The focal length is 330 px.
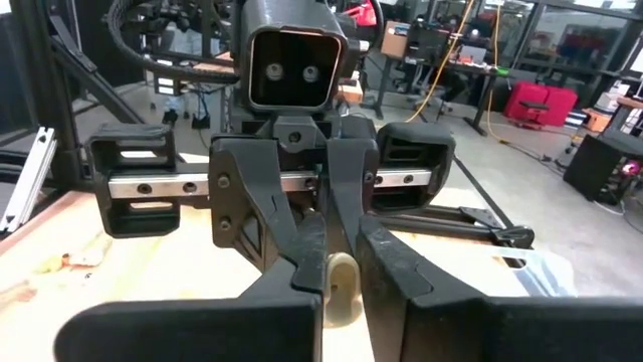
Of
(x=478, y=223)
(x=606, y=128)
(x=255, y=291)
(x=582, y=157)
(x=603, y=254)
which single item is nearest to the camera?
(x=255, y=291)

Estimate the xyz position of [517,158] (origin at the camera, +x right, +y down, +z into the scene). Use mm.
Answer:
(2327, -236, 3794)

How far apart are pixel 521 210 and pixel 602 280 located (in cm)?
76.2

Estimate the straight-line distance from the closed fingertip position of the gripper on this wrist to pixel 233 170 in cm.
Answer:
6.3

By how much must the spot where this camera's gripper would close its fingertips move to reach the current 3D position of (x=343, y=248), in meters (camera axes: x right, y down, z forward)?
(-0.001, 0.009, 0.018)

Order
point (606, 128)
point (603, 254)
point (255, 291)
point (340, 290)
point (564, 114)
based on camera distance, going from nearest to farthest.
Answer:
point (255, 291), point (340, 290), point (603, 254), point (606, 128), point (564, 114)

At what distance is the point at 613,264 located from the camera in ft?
6.969

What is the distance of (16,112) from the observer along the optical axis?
2.383 m

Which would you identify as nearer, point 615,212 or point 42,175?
point 42,175

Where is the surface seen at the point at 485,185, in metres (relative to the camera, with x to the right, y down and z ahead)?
(1.525, 0.063, 2.973)

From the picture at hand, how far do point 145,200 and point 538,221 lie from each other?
294.3 cm

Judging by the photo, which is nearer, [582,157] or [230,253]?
[230,253]

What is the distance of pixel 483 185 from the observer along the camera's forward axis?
2.965m

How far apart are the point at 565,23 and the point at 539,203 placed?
291.0cm

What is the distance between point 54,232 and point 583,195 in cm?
393.0

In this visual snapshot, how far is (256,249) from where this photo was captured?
0.504ft

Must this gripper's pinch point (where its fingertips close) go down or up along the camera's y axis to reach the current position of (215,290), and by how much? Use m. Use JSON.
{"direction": "down", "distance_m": 0.118}

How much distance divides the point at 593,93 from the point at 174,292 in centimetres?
587.2

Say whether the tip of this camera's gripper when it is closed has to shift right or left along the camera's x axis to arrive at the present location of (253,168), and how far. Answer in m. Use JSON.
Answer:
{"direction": "left", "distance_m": 0.039}

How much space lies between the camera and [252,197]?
13.5 centimetres

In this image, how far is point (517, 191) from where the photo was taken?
9.657ft

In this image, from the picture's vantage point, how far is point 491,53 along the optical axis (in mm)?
4260

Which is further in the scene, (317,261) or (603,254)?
(603,254)

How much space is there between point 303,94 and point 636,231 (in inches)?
138.30

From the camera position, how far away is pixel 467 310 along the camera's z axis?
4.3cm

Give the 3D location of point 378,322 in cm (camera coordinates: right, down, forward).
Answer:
(1.4, 3.4, 7.8)

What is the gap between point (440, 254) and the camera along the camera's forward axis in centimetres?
52.5
